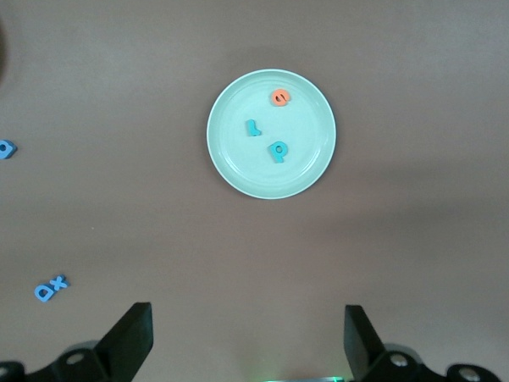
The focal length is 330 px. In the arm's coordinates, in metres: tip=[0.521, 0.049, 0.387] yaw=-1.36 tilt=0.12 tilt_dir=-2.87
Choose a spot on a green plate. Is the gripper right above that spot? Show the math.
Green plate: at (245, 165)
Where the gripper would land: (262, 173)
Gap right in the image ~ -0.028 m
Gap up in the image ~ 0.014 m
Image right, in the arm's axes = (cos(yaw), sin(yaw)) = (cos(-1.36), sin(-1.36)) = (0.209, -0.978)
Image up, in the arm's axes = (-sin(yaw), cos(yaw)) = (0.978, 0.209)
Move = gap right * image right + gap up * image up = -0.028 * (0.209, -0.978) + 0.014 * (0.978, 0.209) = (0.008, 0.030) m
New position = tip + move = (0.521, 0.049) + (0.008, 0.030) = (0.529, 0.079) m
Distance to move = sqrt(0.008**2 + 0.030**2) = 0.031 m
Lined up (within 0.02 m)? 0.031 >= 0.02, so no
